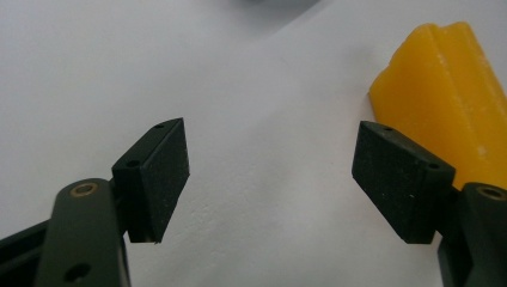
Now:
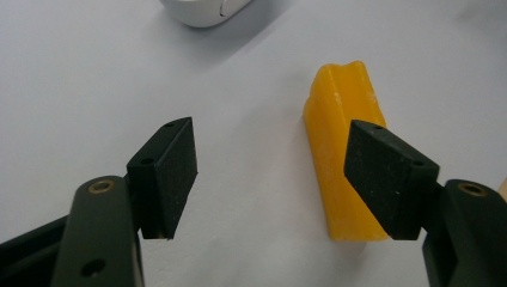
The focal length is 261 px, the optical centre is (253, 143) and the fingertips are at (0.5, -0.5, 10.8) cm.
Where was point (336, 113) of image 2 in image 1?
[439, 76]
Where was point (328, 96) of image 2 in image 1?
[427, 58]
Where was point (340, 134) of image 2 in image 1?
[443, 101]
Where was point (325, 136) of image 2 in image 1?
[414, 108]
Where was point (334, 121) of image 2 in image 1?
[433, 87]
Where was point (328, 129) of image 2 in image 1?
[421, 99]
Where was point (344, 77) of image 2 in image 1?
[446, 39]
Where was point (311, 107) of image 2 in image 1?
[390, 78]
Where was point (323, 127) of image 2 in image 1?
[411, 97]
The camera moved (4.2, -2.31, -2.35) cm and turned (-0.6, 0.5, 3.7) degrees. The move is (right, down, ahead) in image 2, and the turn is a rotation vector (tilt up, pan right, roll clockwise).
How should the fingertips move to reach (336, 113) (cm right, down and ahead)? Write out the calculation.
Same point in image 1: (439, 76)
Lens distortion: small
Corrected for the turn = (439, 76) rotated by (0.6, -0.5, -3.7) degrees = (431, 62)
Disparity in x = 431 - 336 = 95 px
Pixels from centre = 431 - 253 = 178 px
Depth = (focal length * move right - pixels from centre * move ahead) / disparity = (261 * 4.2 - 178 * (-2.35)) / 95 = (1096.2 - (-418.3)) / 95 = 1514.5 / 95 = 15.9 cm
Right of the camera = (x - centre x) * depth / focal length = (336 - 253) * 15.9 / 261 = 5.1 cm
Down from the camera = (y - centre y) * depth / focal length = (113 - 143) * 15.9 / 261 = -1.8 cm
From the fingertips = (right, down, depth) - fingertips = (5.1, -1.8, 15.9) - (0.5, -0.5, 10.8) = (4.6, -1.3, 5.1) cm
Between the fingers? no
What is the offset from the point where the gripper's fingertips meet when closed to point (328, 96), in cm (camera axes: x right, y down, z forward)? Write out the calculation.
Same point in image 1: (427, 58)
Lens distortion: small
Corrected for the turn = (427, 58) rotated by (0.6, -0.5, -3.7) degrees = (418, 44)
Disparity in x = 418 - 328 = 90 px
Pixels from centre = 418 - 253 = 165 px
Depth = (focal length * move right - pixels from centre * move ahead) / disparity = (261 * 4.2 - 165 * (-2.35)) / 90 = (1096.2 - (-387.75)) / 90 = 1483.95 / 90 = 16.5 cm
Right of the camera = (x - centre x) * depth / focal length = (328 - 253) * 16.5 / 261 = 4.7 cm
Down from the camera = (y - centre y) * depth / focal length = (96 - 143) * 16.5 / 261 = -3.0 cm
From the fingertips = (right, down, depth) - fingertips = (4.7, -3.0, 16.5) - (0.5, -0.5, 10.8) = (4.2, -2.5, 5.7) cm
Between the fingers? no
